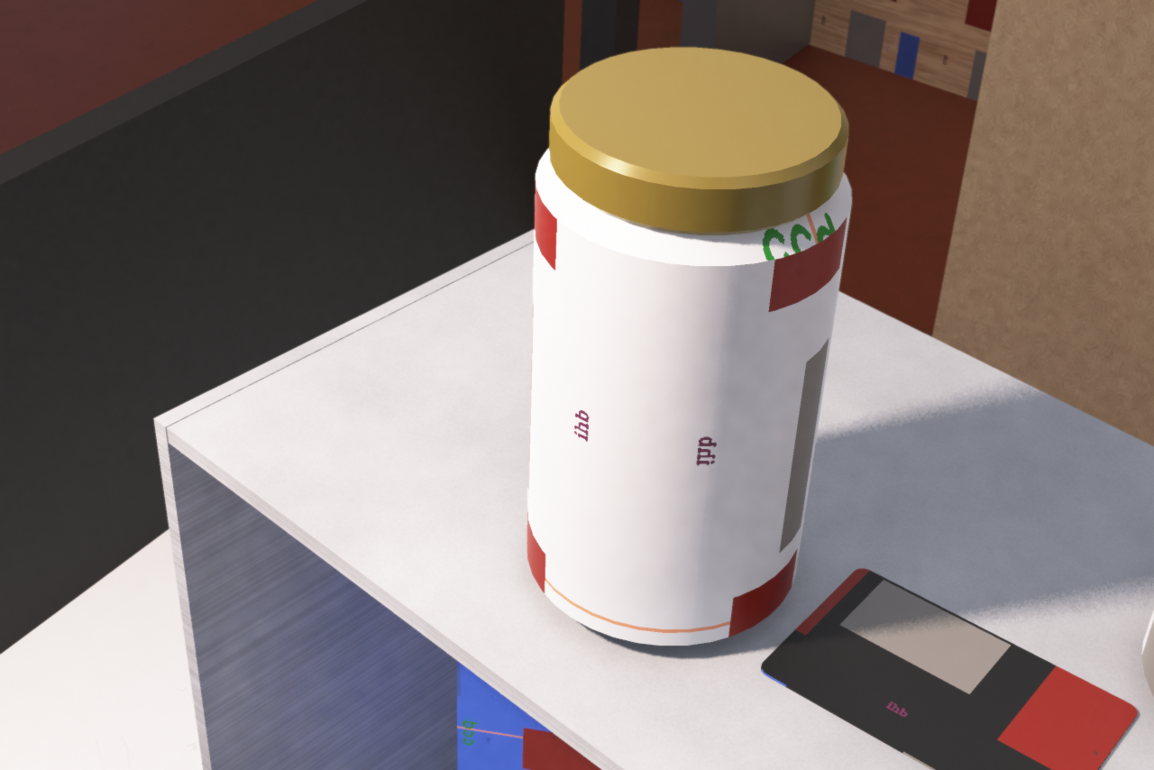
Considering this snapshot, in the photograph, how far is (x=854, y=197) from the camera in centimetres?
299.7

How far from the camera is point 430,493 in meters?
0.509

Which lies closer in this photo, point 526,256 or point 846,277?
point 526,256

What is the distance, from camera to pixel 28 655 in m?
0.812

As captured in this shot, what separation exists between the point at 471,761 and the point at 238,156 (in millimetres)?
353

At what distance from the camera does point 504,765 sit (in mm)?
611

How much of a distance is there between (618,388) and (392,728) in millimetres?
338

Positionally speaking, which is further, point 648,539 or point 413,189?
point 413,189

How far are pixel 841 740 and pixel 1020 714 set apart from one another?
49 mm

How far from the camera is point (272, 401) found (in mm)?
543

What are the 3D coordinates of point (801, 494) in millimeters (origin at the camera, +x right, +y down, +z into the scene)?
(60, 29, 448)

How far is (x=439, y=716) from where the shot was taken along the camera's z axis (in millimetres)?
724

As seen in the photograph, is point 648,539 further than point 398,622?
No

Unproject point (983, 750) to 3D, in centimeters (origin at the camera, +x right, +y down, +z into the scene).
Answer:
(10.4, 9.4, 43.3)

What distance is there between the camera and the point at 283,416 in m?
0.537

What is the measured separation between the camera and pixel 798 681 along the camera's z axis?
1.478 feet

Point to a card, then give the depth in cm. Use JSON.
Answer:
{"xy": [944, 684], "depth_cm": 45.1}
